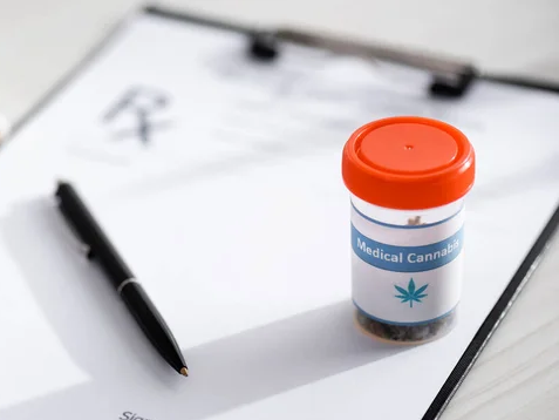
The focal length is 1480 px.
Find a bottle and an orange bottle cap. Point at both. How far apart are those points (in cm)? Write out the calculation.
Bottle: pixel (408, 224), depth ≈ 48.4 cm
Orange bottle cap: pixel (408, 163), depth ≈ 48.1 cm
Offset across the image ≈ 2.0 cm
Depth offset = 48.4 − 48.1 = 0.3 cm
Distance = √(offset across the image² + depth offset²) = √(2.0² + 0.3²) = 2.0 cm
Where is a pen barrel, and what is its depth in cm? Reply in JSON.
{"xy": [152, 324], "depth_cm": 52.2}
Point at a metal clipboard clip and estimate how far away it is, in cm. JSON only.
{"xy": [438, 66], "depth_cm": 63.3}
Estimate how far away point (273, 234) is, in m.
0.57
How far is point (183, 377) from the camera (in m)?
0.51
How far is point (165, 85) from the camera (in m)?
0.66
